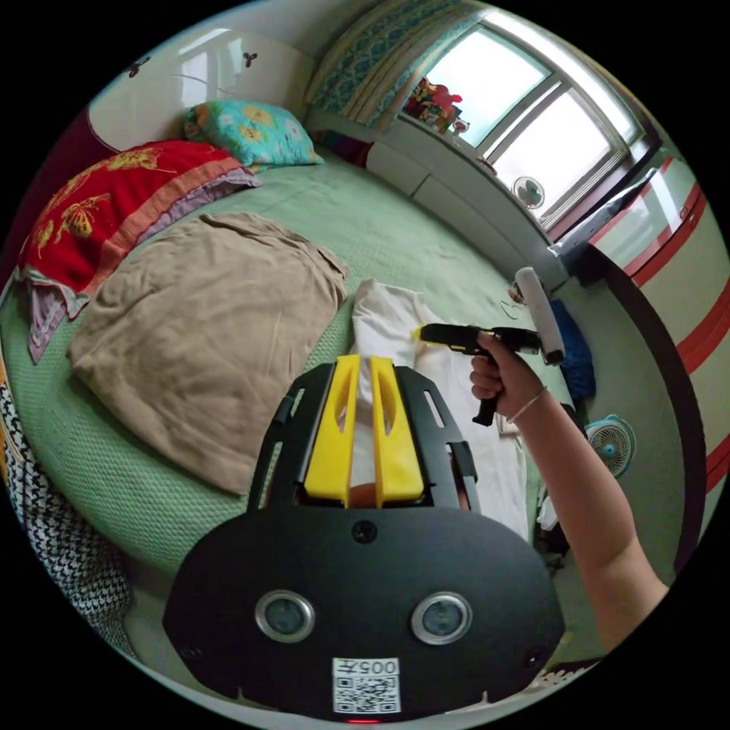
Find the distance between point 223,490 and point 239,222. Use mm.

448mm

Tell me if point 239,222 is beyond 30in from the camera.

No

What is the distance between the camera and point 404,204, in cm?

103.3cm

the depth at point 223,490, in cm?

19.5cm

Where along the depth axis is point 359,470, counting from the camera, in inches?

10.7in

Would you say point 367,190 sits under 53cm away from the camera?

No

